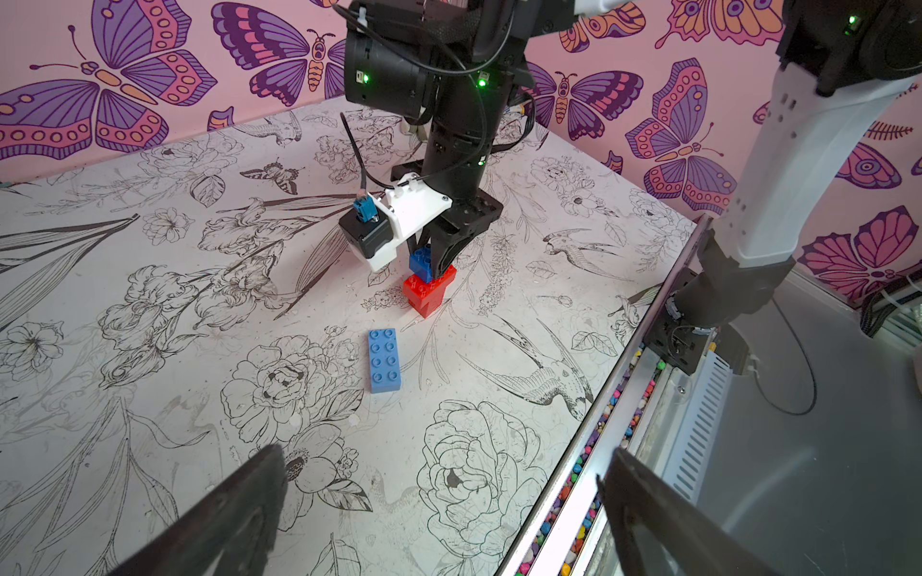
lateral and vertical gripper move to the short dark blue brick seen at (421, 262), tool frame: 29 mm to the left, then 60 mm down
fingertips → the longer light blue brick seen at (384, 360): 272 mm
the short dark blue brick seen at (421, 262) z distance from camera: 368 mm
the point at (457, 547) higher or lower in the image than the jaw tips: lower
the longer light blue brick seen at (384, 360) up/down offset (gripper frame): 146 mm down
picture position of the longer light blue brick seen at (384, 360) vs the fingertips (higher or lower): higher
